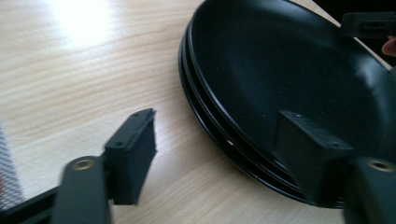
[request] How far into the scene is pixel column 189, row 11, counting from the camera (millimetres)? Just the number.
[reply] 247
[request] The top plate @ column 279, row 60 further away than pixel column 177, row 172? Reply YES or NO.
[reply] YES.
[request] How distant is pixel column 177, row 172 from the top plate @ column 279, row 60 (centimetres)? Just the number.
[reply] 15.1
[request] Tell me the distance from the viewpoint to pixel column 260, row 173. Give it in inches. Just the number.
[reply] 5.0
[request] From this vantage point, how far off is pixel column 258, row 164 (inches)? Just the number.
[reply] 4.2
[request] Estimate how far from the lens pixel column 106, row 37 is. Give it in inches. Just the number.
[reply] 7.3
